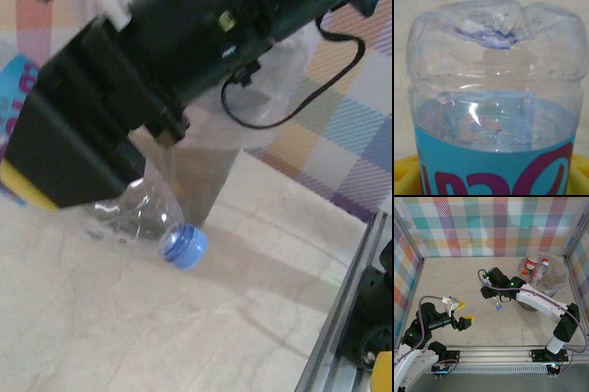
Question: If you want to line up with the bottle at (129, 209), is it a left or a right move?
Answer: left

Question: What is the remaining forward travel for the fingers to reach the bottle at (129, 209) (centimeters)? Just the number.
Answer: 14.5

